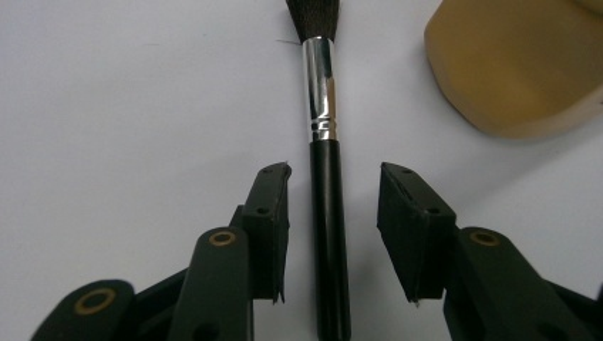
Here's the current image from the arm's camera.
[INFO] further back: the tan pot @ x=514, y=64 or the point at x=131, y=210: the point at x=131, y=210
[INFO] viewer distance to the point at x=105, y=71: 14.6 cm
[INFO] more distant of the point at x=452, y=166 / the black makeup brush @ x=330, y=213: the point at x=452, y=166
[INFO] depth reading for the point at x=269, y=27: 14.6 cm
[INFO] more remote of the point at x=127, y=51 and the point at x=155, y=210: the point at x=127, y=51
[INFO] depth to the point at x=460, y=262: 6.4 cm
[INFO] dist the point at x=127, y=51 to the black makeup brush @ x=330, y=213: 12.8 cm
